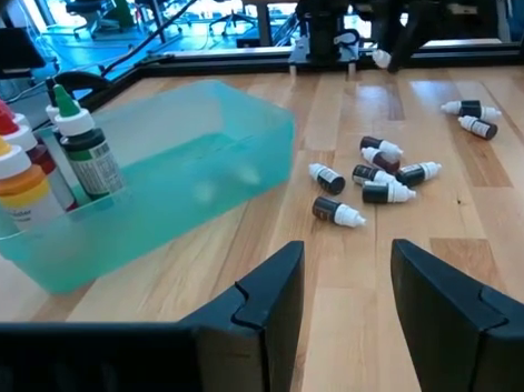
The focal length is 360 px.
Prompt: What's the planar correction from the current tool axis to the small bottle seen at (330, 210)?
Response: right by 0.001 meters and down by 0.062 meters

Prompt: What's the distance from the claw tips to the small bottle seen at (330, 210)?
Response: approx. 0.200 meters

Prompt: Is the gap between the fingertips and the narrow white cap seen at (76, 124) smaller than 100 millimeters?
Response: no

